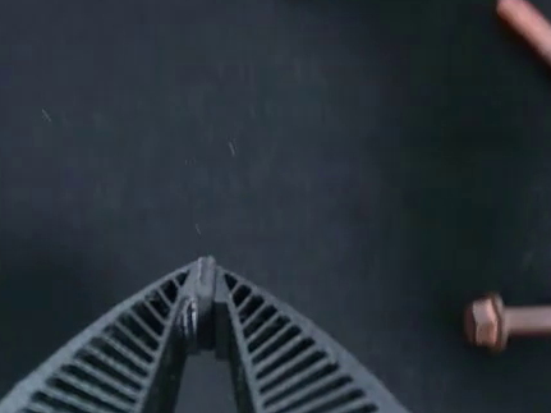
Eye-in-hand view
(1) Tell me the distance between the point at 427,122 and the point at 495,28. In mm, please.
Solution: 49
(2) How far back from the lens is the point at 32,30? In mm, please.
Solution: 248
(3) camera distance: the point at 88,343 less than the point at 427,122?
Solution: Yes.
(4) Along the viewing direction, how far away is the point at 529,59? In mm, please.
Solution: 231
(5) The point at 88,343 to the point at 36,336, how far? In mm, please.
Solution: 131
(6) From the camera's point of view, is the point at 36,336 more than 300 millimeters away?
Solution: No.
